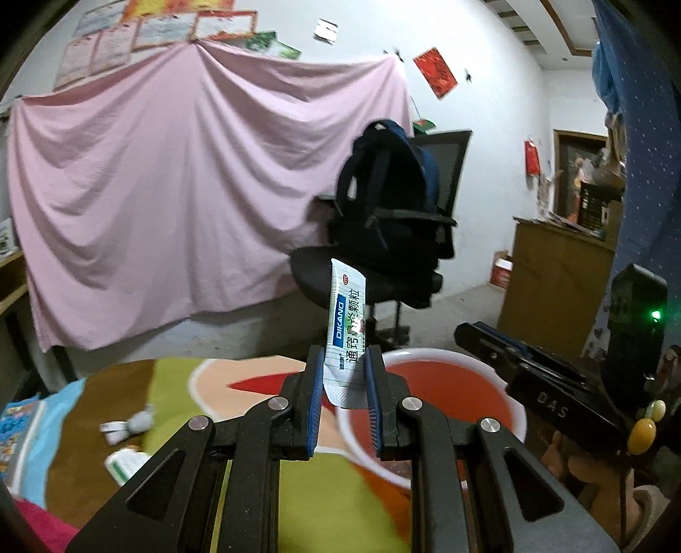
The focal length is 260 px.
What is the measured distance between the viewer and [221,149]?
2.686 ft

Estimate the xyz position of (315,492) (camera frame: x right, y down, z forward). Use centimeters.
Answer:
(-2.3, 17.8, 17.3)

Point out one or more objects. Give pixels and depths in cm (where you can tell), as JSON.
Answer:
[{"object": "colourful bedspread", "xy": [178, 395], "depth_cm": 25.5}, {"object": "book", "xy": [16, 430]}, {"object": "dark backpack", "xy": [383, 204]}, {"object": "wooden cabinet", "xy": [553, 280], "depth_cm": 64.1}, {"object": "crumpled white wrapper", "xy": [133, 426]}, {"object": "pink sheet", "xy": [170, 191], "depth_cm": 77.3}]

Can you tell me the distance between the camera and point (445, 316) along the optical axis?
1.59m

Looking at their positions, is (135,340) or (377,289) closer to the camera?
(377,289)

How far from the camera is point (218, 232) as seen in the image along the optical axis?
92.2cm

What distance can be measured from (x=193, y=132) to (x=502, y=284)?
2499 mm

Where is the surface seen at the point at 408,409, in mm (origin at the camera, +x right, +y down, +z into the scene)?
(21, 39, 75)

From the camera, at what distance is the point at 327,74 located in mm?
879

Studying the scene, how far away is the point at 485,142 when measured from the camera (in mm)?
1607

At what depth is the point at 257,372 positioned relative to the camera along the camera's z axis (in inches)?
12.91

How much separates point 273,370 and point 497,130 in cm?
242.8

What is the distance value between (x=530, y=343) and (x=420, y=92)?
1437 millimetres

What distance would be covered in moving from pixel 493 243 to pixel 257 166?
2.04 metres

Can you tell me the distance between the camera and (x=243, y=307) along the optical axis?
1.10m

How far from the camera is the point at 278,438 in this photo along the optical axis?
66 millimetres

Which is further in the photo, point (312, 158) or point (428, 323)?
point (428, 323)

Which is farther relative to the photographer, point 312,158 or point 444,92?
point 444,92
